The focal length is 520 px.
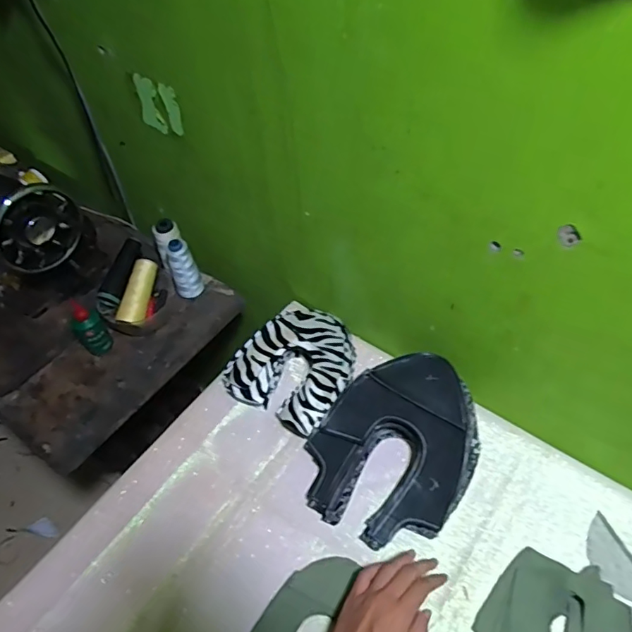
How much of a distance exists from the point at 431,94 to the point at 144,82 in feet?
1.582

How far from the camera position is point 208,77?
26.40 inches

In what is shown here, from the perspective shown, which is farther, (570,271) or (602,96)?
(570,271)

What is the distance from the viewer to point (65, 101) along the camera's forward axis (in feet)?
3.440

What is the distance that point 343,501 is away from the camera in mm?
677

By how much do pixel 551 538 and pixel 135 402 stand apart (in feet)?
1.975

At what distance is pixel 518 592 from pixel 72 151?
120.9 cm

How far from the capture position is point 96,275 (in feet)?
3.141

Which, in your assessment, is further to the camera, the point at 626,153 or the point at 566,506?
the point at 566,506

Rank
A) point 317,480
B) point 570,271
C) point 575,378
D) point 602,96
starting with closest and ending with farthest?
point 602,96 → point 570,271 → point 575,378 → point 317,480

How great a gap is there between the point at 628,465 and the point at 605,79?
477 mm

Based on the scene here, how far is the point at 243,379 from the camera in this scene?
73.6 cm

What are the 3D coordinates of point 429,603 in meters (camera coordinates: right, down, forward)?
(0.130, 0.330, 0.597)

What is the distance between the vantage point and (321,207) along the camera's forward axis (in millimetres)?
703

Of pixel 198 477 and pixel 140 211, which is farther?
pixel 140 211

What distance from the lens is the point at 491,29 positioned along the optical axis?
40.5 cm

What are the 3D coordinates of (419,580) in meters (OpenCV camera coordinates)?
(0.106, 0.273, 0.536)

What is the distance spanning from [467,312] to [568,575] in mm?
318

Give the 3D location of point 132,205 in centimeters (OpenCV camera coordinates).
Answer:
(-37.6, -22.6, 106.3)

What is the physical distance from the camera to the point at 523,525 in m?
0.648

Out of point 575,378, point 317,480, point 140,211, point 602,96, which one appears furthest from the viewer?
point 140,211

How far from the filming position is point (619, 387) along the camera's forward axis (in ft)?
1.902

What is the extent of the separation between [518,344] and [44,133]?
1072 millimetres
